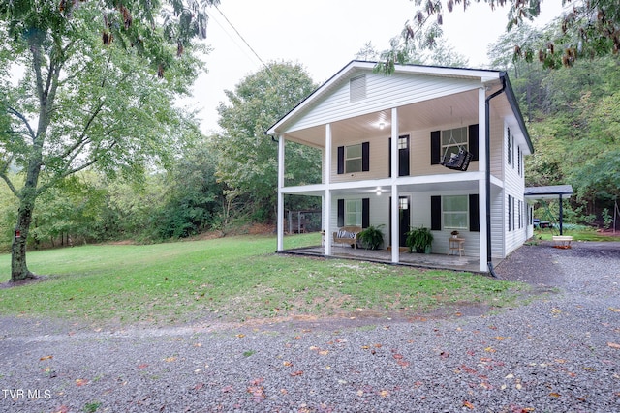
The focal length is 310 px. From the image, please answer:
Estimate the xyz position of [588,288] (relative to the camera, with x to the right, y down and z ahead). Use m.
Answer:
(5.37, 1.59, 5.91)

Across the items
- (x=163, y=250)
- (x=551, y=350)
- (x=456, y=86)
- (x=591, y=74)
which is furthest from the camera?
(x=591, y=74)

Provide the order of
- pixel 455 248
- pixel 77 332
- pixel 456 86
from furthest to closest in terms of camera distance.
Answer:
pixel 455 248 > pixel 456 86 > pixel 77 332

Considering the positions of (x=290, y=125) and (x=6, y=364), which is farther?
(x=290, y=125)

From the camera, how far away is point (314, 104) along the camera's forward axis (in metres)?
10.8

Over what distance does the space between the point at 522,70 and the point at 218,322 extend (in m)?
38.7

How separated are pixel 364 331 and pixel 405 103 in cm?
671

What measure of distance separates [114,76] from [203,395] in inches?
417

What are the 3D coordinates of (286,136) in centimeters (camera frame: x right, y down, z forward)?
(-93, -275, 1207)

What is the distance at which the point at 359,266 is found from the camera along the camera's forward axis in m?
8.45

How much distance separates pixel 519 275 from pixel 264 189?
1560 centimetres

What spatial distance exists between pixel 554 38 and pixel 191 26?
4.77 m

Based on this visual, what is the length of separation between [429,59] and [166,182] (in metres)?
24.9

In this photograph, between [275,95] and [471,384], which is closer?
[471,384]

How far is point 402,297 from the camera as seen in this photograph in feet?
18.2

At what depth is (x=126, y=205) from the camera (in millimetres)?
24828

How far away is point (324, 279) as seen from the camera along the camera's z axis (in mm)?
7039

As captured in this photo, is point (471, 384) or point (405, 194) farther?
point (405, 194)

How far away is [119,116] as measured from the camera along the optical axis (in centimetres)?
972

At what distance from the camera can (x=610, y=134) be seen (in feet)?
61.0

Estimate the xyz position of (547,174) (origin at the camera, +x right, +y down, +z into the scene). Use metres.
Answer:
(17.38, -2.34, 22.41)

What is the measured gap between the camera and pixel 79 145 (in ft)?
34.1

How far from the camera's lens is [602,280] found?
6.54m
